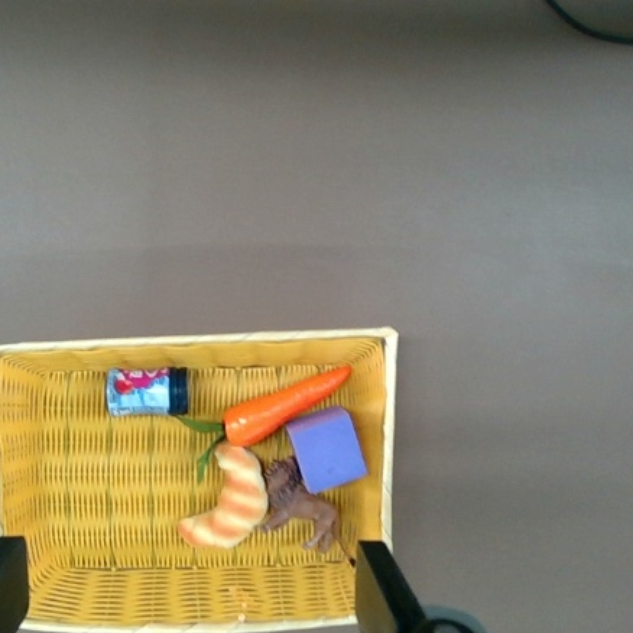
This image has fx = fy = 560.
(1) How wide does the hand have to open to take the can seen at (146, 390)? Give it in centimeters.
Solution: Looks like 4.2 cm.
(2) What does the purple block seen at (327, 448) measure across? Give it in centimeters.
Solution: Around 6.1 cm, I'd say.
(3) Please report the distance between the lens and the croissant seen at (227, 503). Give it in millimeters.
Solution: The camera is 567 mm from the croissant seen at (227, 503).
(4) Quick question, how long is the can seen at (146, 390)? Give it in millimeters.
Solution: I'd put the can seen at (146, 390) at 77 mm.
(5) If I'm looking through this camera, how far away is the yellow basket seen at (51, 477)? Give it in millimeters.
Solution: The yellow basket seen at (51, 477) sits about 589 mm away.
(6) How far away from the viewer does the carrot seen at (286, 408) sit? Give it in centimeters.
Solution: I'd estimate 55.7 cm.
